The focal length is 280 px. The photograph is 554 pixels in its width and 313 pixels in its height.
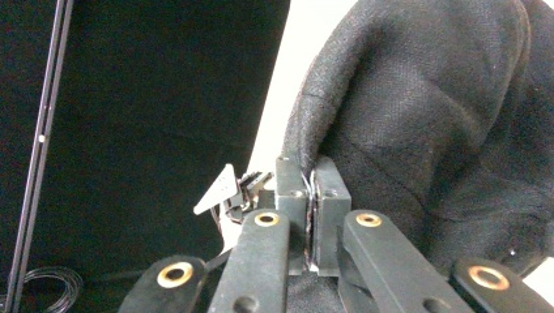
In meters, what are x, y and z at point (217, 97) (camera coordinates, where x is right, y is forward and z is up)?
(-0.242, 1.181, 0.251)

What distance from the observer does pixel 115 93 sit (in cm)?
97.0

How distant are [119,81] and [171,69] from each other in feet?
0.597

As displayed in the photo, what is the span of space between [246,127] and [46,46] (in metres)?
0.749

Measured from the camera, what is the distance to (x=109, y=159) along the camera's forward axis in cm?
103.4

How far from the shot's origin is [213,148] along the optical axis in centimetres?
125.5

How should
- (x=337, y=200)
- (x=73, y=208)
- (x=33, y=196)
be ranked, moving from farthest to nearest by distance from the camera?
(x=73, y=208) → (x=33, y=196) → (x=337, y=200)

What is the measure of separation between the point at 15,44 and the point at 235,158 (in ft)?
2.748

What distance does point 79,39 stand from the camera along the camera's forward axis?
0.861 m

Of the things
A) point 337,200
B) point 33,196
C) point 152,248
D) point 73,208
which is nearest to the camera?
point 337,200

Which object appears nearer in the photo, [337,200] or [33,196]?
[337,200]

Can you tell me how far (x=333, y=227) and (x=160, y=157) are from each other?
115.8 cm

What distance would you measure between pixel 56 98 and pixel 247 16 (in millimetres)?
727

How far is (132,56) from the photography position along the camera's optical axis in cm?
95.9

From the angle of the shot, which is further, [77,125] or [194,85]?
[194,85]

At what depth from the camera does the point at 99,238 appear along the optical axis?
1.124 metres

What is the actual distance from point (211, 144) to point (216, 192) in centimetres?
84.3

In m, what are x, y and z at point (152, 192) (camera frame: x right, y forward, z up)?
(-0.512, 1.172, -0.146)

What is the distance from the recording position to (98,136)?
0.987 m

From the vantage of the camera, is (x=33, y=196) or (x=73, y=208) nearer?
(x=33, y=196)

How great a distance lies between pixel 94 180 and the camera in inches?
40.69

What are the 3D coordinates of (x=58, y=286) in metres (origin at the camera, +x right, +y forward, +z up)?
(-0.850, 1.099, -0.505)

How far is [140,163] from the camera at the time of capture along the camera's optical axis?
1102mm
